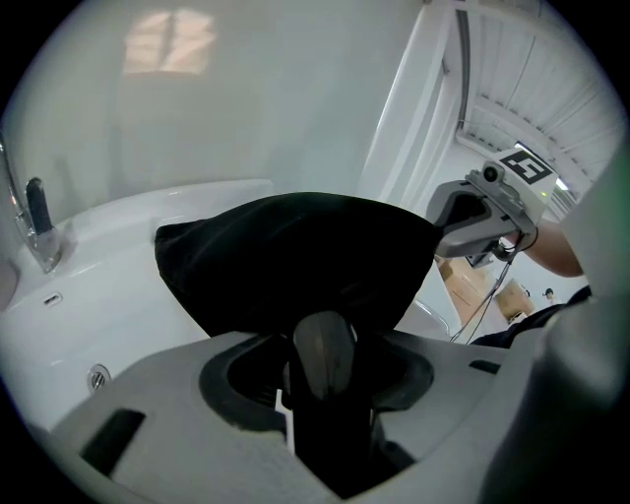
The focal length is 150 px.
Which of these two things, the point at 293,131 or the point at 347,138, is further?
the point at 347,138

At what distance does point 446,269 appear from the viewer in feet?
4.33

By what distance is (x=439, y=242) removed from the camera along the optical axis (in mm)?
104

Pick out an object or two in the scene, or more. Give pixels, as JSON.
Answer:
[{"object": "bag", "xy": [295, 256]}]

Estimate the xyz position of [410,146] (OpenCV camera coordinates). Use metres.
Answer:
(0.674, -0.742, 0.813)

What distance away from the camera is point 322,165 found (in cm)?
66.0

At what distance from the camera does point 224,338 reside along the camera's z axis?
0.07m

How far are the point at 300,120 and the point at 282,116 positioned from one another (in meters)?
0.08

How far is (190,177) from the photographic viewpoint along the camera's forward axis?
0.32m

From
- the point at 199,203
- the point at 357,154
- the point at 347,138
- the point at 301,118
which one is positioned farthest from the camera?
the point at 357,154

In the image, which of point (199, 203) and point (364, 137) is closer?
point (199, 203)

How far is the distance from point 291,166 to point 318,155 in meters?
0.15

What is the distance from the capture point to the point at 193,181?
0.33 m

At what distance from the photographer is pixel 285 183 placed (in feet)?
1.91

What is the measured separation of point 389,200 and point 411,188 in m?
0.49

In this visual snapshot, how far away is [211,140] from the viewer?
298mm

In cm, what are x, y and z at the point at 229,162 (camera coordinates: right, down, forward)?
(-25.9, -26.8, 37.6)

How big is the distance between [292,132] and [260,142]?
135 mm
